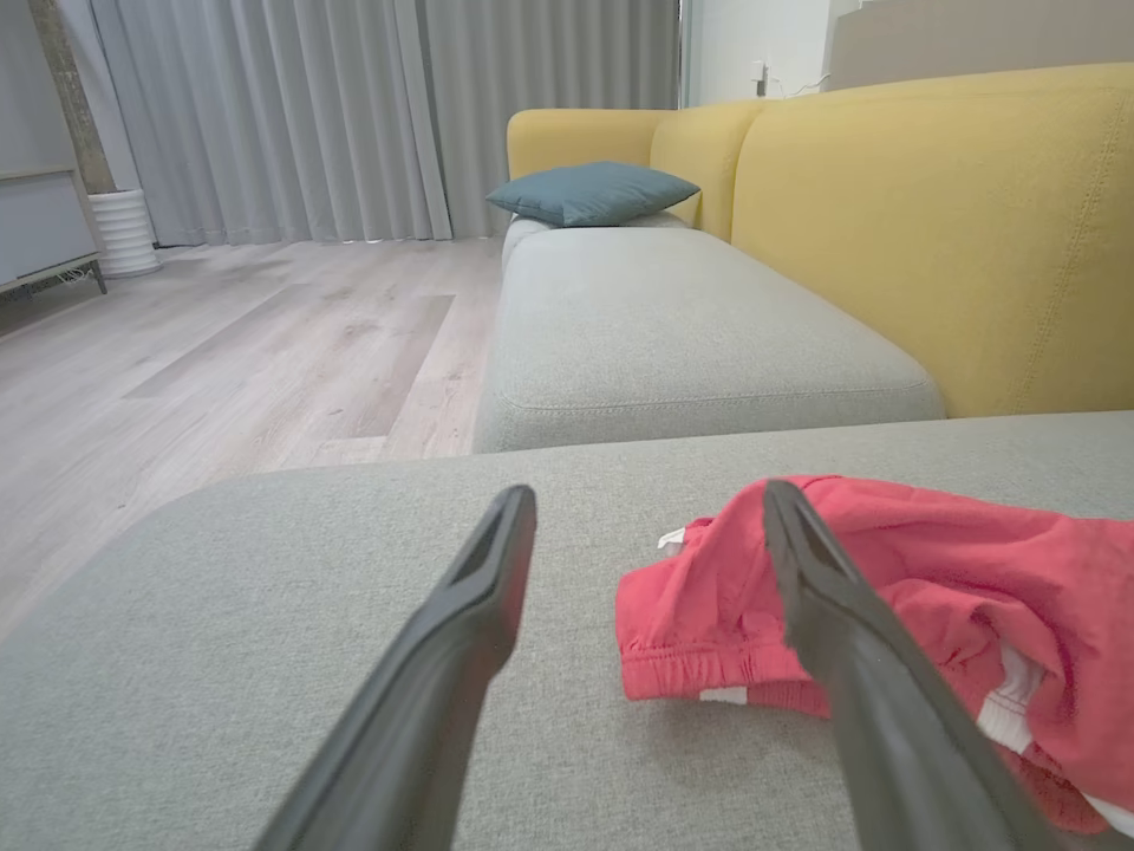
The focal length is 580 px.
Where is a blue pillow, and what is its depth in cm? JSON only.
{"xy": [601, 193], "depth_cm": 162.4}
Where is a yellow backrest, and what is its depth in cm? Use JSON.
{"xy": [1031, 214], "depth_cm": 61.1}
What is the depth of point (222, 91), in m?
2.993
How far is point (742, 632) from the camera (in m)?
0.237
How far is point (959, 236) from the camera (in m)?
0.716
